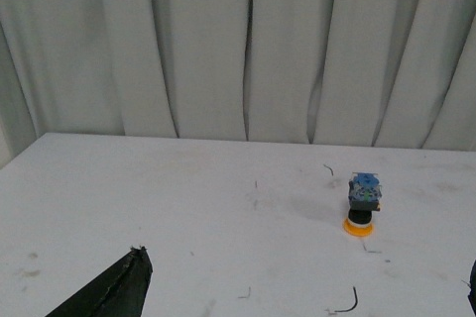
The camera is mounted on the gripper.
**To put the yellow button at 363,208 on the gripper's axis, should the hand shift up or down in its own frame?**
Move the gripper down.

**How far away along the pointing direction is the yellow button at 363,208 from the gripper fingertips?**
Close to 32.0 cm.

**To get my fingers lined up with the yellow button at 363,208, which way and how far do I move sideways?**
It comes to 10.8 cm right.

